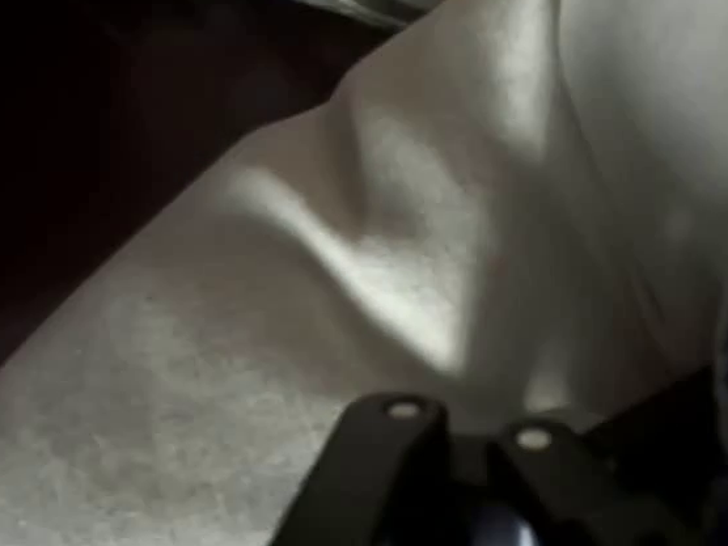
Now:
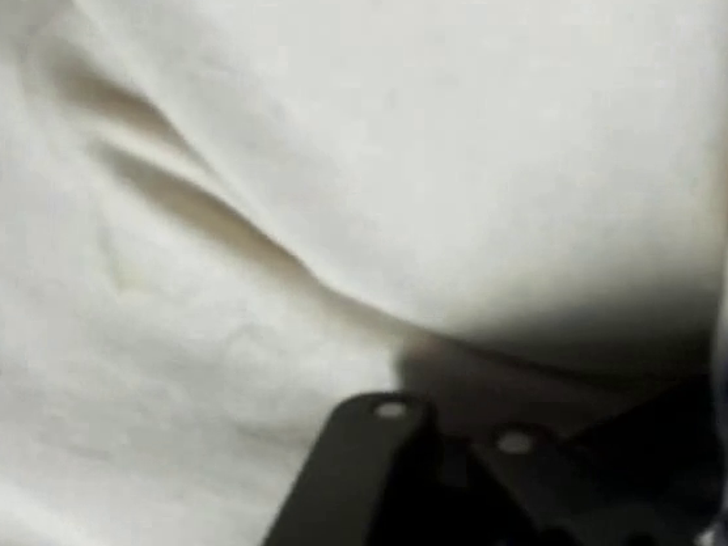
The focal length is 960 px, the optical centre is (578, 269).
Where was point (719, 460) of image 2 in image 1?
on the gripper
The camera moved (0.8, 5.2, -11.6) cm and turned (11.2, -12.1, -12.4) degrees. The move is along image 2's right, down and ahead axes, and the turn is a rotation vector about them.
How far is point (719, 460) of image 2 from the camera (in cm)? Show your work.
Match in image 1: it moves with the camera, so can't triangulate
Depth by eye ≈ 11.9 cm
